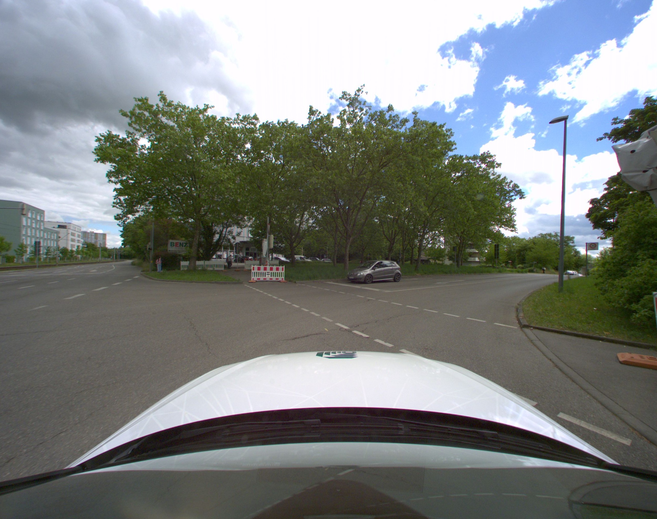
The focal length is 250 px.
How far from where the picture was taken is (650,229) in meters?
5.97

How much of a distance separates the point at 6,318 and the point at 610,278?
48.5 feet

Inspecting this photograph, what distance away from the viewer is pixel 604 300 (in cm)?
566

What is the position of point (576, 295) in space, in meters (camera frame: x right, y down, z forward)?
(9.59, 1.47, 9.70)

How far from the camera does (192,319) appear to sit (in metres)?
6.18

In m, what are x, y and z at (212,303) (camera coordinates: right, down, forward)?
(-4.10, 1.54, 8.32)

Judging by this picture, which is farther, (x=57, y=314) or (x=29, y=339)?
(x=57, y=314)

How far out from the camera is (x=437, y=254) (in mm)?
67192

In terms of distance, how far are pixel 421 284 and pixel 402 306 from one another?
27.6 ft

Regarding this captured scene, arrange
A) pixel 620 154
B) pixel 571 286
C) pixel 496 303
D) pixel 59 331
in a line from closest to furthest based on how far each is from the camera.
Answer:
pixel 620 154, pixel 59 331, pixel 496 303, pixel 571 286

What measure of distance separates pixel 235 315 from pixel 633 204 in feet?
34.7

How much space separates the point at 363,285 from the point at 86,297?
12640 millimetres

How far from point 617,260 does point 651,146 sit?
21.2 feet

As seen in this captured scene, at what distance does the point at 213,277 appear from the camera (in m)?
16.8

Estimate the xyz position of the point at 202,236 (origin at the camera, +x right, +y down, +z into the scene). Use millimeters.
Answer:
(-16126, -2659, 30298)

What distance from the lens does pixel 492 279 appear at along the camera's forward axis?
19.9 m

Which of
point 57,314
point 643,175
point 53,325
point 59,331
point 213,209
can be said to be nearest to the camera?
point 643,175

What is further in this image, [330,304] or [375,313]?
[330,304]

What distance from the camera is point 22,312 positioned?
681cm

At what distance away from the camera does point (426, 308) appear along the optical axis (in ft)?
25.9

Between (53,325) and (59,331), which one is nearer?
(59,331)

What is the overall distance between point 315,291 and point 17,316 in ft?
30.0

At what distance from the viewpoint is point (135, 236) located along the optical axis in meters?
33.9
